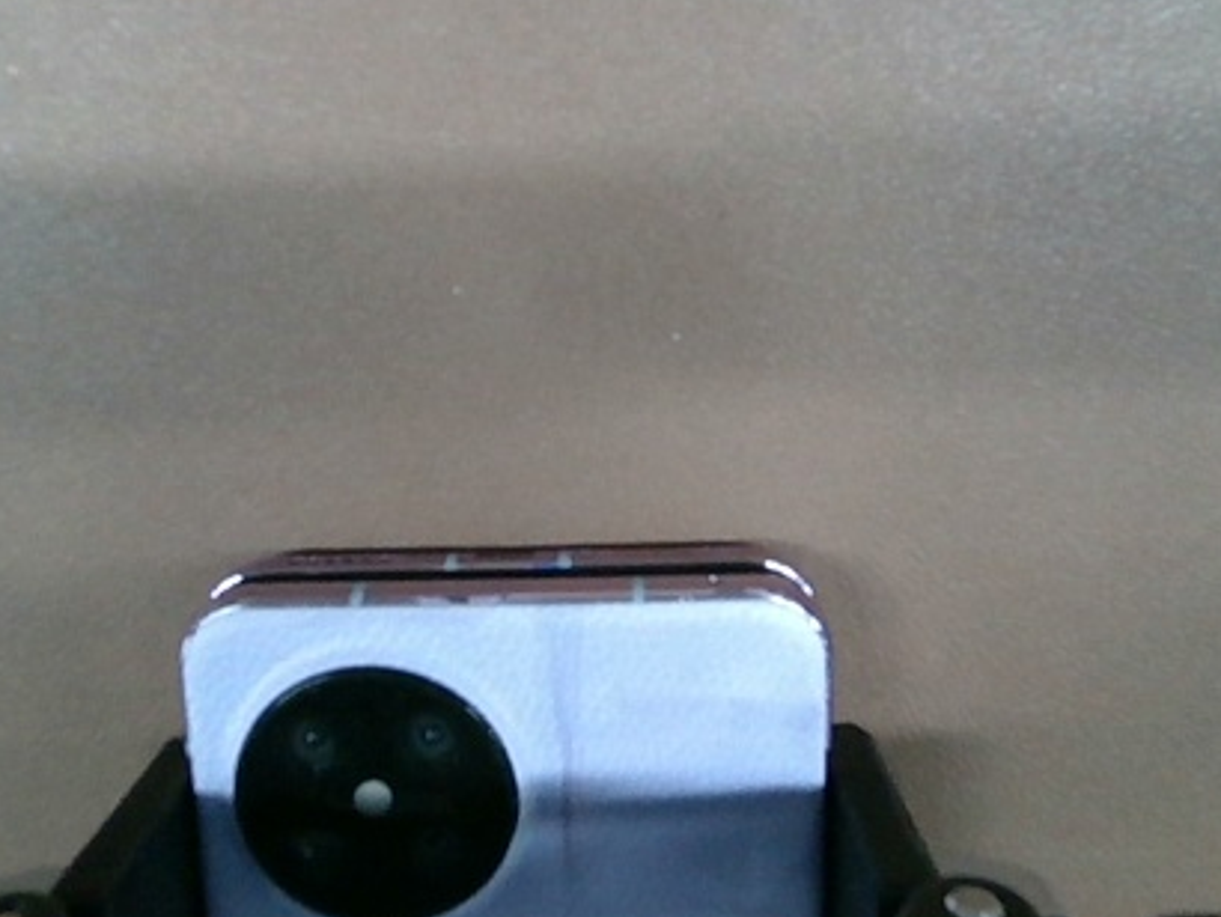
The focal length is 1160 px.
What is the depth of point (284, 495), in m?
0.141
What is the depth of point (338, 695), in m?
0.123
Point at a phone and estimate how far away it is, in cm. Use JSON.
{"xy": [513, 787], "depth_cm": 12.5}
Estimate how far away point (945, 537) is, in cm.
13.9
